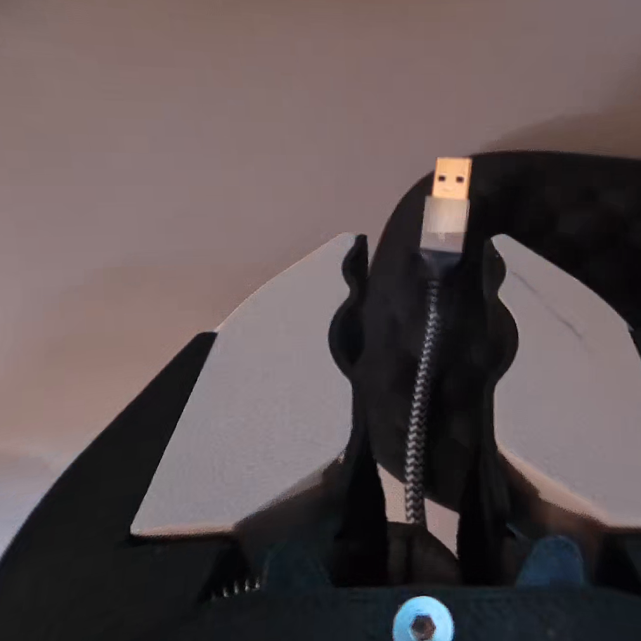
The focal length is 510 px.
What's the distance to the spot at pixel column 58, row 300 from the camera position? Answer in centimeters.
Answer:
28.4 cm
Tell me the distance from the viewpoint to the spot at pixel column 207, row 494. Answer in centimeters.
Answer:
7.3 cm
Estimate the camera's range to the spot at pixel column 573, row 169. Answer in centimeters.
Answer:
15.3 cm
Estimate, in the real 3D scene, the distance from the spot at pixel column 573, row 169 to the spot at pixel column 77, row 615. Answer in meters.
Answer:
0.163 m
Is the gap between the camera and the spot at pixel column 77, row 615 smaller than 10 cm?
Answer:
Yes
